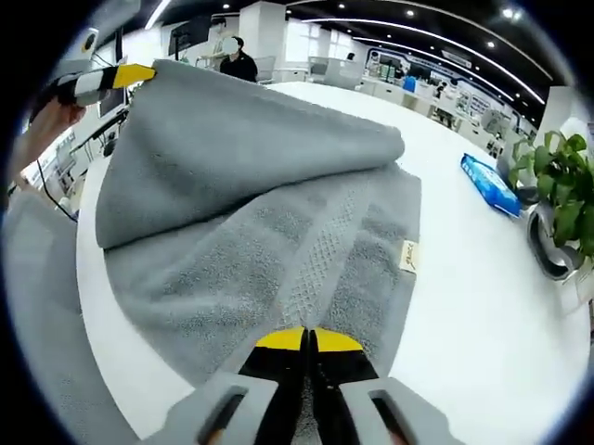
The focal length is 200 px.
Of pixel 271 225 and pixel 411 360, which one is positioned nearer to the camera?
pixel 411 360

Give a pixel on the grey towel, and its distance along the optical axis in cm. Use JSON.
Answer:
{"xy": [268, 232], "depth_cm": 15.4}

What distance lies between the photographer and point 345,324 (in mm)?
113

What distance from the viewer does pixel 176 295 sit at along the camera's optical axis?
112 mm

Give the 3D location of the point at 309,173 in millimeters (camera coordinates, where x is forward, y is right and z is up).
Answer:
(188, 4, 64)

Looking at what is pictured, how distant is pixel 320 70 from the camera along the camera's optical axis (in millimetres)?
1815

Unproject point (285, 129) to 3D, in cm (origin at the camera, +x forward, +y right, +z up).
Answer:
(17.0, -2.0, 10.6)

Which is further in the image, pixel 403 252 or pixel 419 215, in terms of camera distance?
pixel 419 215

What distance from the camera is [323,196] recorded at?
187 millimetres

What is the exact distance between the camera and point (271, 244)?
0.147 m

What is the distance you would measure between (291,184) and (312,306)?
0.121 meters

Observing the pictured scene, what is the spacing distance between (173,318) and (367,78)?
278.8cm

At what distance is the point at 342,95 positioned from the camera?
2.171ft

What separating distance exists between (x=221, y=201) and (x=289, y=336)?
0.425ft

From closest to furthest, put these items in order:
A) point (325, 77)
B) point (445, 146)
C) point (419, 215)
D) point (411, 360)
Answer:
point (411, 360)
point (419, 215)
point (445, 146)
point (325, 77)

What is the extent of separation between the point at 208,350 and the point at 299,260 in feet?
0.292

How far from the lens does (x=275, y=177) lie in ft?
0.564

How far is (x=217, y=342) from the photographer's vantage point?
10.0cm
